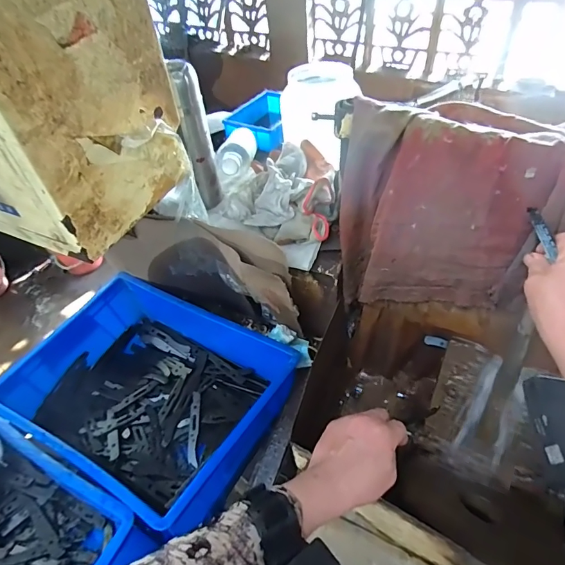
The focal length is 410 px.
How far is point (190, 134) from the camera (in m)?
0.640
